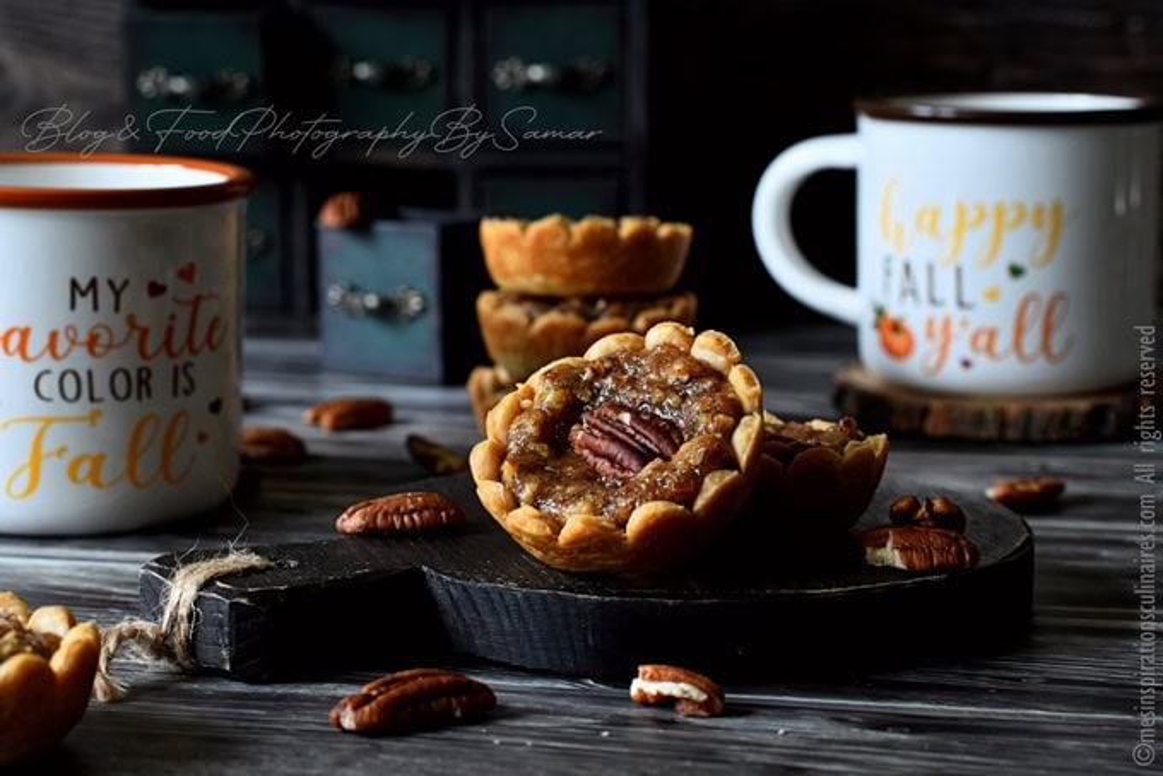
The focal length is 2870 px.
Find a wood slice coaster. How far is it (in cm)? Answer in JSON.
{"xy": [984, 412], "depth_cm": 84.0}
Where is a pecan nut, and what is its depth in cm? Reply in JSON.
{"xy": [413, 701], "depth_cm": 59.4}
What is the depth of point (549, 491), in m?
0.633
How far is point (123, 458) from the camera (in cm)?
71.3
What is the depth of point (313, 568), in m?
0.640
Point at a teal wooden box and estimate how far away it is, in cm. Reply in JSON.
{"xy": [402, 299], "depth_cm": 94.0}
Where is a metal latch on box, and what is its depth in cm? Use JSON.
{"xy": [375, 301], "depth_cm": 94.2}
